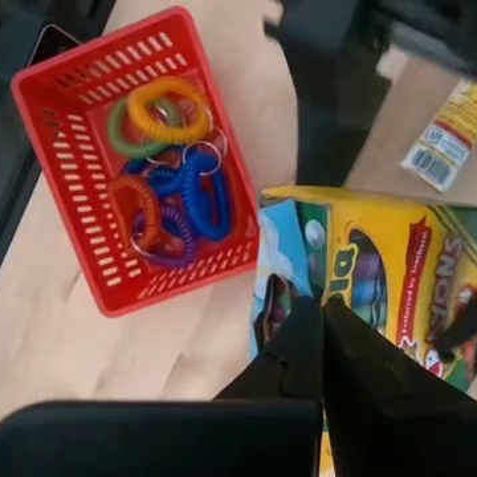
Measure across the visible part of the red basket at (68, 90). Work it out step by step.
Physical size ≈ 15.3 cm
Edges: (96, 40), (190, 289)
Size in the image = √((190 - 96)² + (289 - 40)²) = 266 px
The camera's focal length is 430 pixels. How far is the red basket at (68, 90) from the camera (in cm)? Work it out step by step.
Distance = focal length · physical size / size in the image = 430 · 15.3 / 266 = 24.7 cm
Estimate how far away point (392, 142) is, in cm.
29.0
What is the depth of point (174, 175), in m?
0.280
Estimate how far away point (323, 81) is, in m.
0.133
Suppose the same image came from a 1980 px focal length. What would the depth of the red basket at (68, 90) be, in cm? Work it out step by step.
Distance = focal length · physical size / size in the image = 1980 · 15.3 / 266 = 113.9 cm
